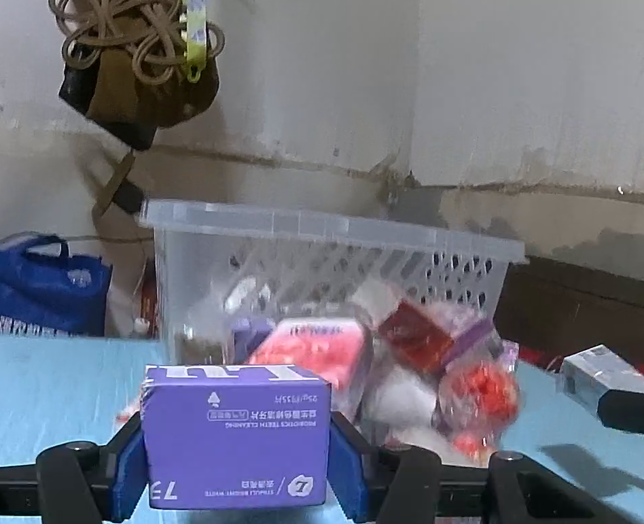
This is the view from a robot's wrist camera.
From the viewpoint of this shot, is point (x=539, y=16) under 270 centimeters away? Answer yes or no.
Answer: Yes.
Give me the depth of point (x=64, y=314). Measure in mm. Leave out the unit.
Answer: 783
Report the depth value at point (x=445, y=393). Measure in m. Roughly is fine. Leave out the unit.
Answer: 0.24
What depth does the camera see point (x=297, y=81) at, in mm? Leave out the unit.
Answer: 1227
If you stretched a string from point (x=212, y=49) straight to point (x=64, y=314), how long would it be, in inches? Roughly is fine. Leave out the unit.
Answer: 20
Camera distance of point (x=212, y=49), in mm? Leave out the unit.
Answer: 781
